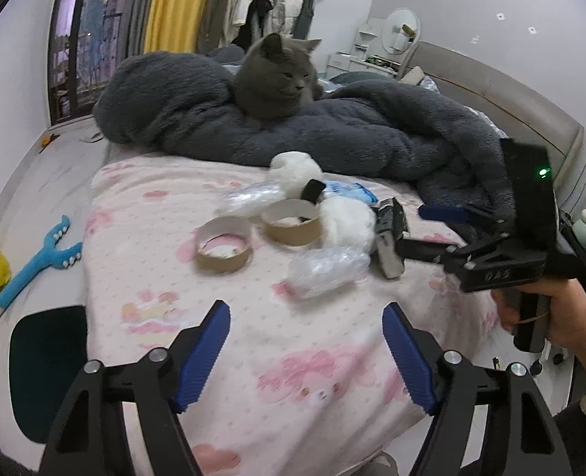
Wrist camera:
Estimate depth: point (499, 202). (Unit: millimetres)
The camera is 267 millimeters from point (499, 202).
Looking at this photo, is point (158, 112) farther from the camera than point (295, 306)?
Yes
What's the camera's distance to point (98, 200), in millimetres?
The camera is 245 millimeters from point (98, 200).
Depth to point (365, 92), please. (Unit: millimetres)
It's roughly 443 millimeters from the lens.
Camera distance of point (429, 149), in millimetres?
Looks like 370 millimeters.
What's the range from the camera to point (459, 71), in millimetres?
1275 millimeters from the camera.
